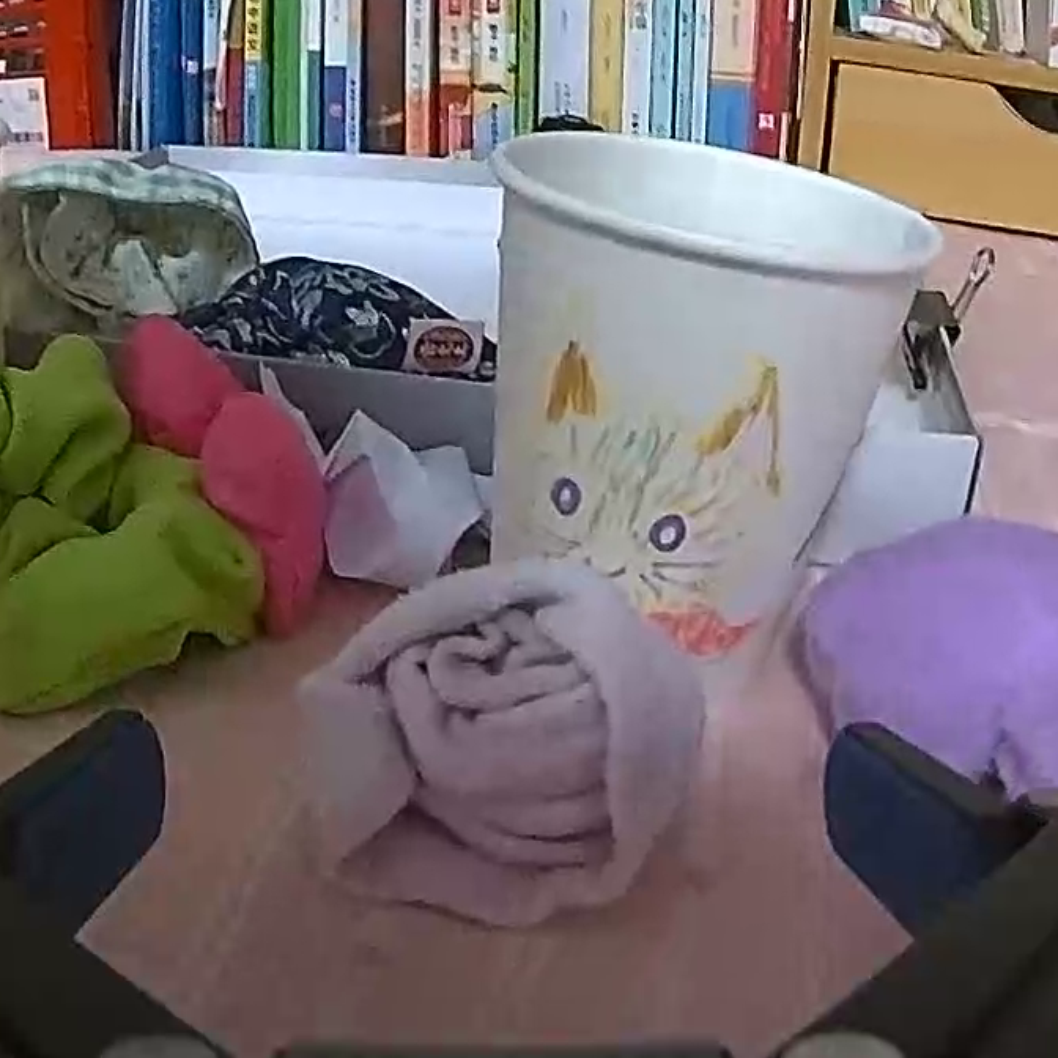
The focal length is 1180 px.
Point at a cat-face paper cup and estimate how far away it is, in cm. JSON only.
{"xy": [706, 312], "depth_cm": 16.3}
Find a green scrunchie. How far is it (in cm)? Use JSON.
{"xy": [85, 554], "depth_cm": 19.5}
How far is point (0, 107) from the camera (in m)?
0.600
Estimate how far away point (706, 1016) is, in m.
0.146
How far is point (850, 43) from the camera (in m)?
0.528
